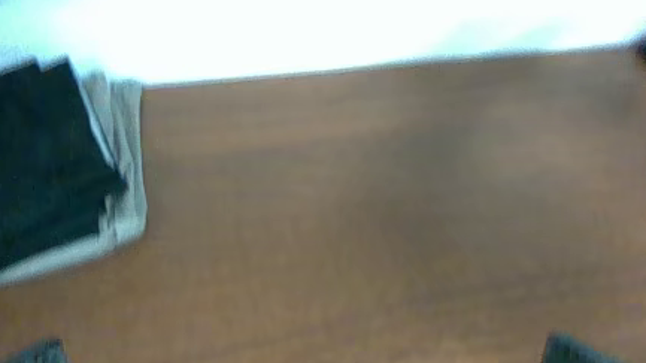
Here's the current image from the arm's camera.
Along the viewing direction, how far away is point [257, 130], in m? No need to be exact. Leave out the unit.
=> 0.58
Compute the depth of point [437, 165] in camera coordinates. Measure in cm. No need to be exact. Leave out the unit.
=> 56
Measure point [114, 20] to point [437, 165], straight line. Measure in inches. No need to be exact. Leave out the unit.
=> 16
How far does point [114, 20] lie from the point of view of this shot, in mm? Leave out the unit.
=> 562
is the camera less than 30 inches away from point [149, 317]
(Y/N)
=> Y
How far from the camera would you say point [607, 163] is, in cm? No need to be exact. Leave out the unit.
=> 58
